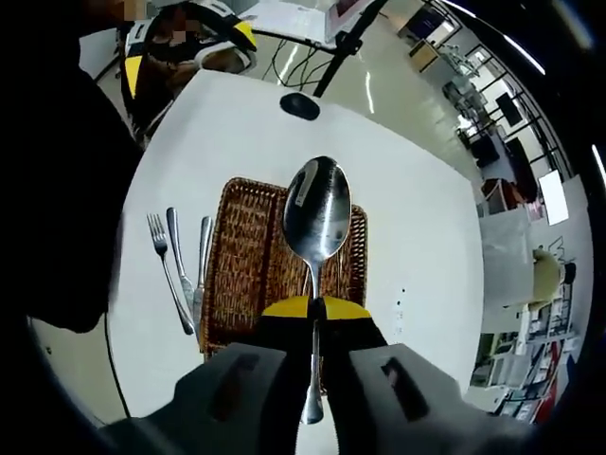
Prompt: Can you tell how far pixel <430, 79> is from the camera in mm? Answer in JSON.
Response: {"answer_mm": 3394}

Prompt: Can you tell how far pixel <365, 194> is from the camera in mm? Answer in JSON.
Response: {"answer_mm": 452}

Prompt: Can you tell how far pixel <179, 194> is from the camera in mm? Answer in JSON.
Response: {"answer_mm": 294}

